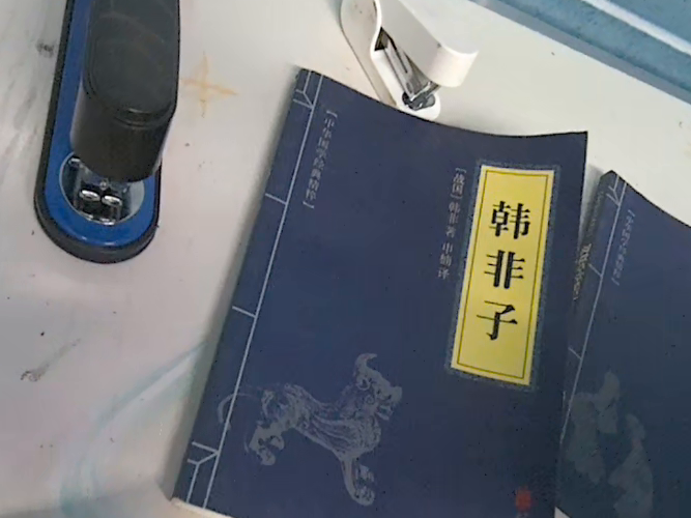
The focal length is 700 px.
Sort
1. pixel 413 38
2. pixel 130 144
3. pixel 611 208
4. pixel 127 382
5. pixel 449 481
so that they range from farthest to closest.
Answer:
pixel 611 208 > pixel 413 38 > pixel 449 481 > pixel 127 382 > pixel 130 144

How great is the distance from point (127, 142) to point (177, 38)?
1.44 inches

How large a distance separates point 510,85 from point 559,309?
0.147 m

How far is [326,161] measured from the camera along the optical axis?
0.947ft

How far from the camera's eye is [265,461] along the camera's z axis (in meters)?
0.223

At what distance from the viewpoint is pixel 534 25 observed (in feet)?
1.469

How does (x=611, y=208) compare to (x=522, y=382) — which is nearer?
(x=522, y=382)

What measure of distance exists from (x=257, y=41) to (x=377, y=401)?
6.20 inches

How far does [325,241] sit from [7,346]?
0.118 meters

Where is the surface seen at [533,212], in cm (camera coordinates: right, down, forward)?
(7.6, -1.6, 29.3)

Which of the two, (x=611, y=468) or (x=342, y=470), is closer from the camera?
(x=342, y=470)

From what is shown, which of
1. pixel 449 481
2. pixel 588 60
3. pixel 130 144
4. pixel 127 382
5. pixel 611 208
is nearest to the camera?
pixel 130 144

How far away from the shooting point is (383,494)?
0.234 metres

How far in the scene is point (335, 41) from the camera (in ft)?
1.092

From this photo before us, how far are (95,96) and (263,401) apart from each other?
0.340 ft

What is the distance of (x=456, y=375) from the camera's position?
0.262 m

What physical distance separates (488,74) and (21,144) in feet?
0.767

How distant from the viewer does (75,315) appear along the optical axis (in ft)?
0.731

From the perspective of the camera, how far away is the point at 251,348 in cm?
23.9

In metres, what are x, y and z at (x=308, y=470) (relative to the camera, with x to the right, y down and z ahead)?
(-0.013, 0.067, 0.227)

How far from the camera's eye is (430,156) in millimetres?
305

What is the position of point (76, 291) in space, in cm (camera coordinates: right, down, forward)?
(-9.0, 1.1, 22.7)

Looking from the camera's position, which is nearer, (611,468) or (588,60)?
(611,468)
